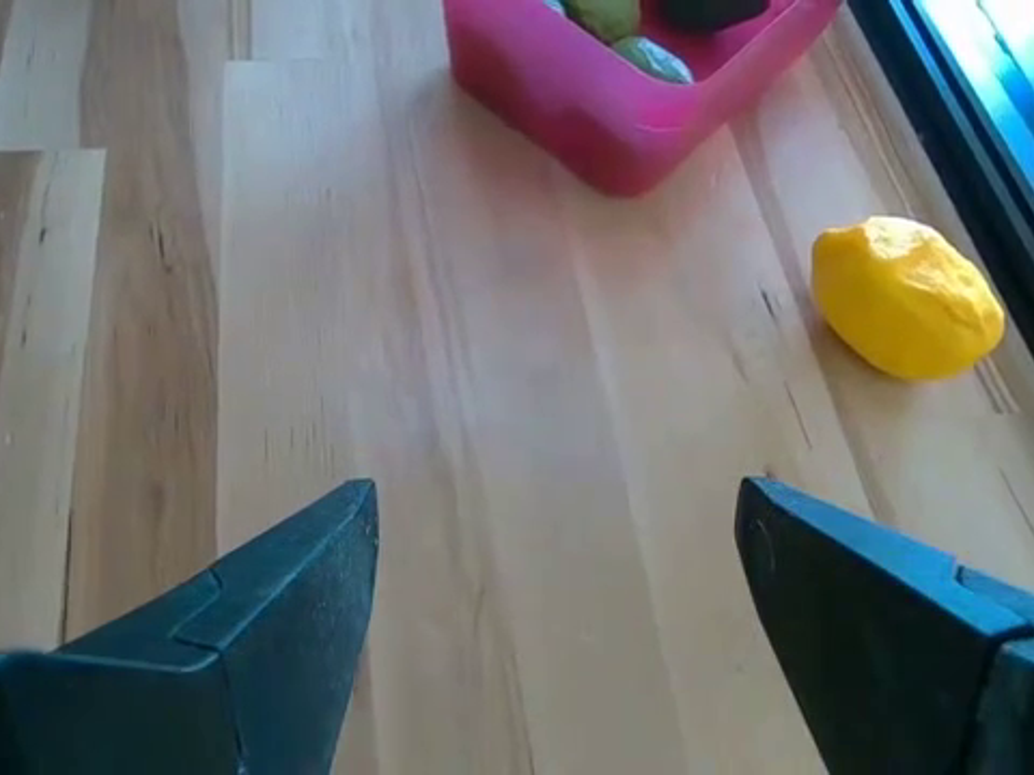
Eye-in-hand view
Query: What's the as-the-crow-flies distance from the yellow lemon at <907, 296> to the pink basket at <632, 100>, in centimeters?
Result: 11.6 cm
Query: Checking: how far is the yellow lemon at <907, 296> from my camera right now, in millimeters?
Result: 238 mm
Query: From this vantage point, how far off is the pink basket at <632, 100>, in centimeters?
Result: 24.2 cm
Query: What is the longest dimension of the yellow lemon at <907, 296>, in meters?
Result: 0.067 m
